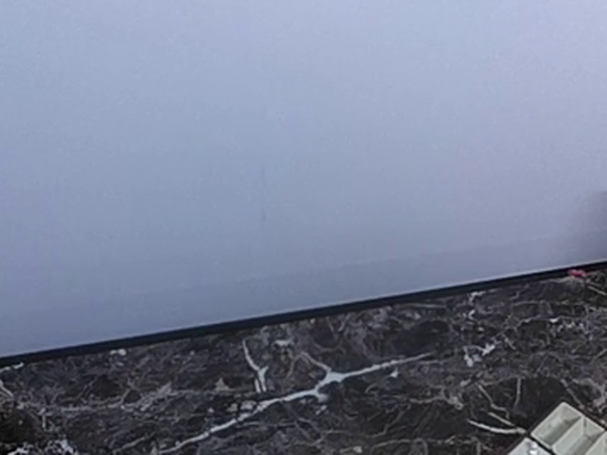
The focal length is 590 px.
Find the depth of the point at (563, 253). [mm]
Somewhere near 689 millimetres.
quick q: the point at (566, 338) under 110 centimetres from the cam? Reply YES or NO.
YES
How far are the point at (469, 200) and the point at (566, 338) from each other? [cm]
Just about 18.2 centimetres.
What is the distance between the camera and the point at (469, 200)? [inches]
24.2 inches from the camera.
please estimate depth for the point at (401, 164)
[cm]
Estimated at 57.3 centimetres.
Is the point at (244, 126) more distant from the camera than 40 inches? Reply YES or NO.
NO
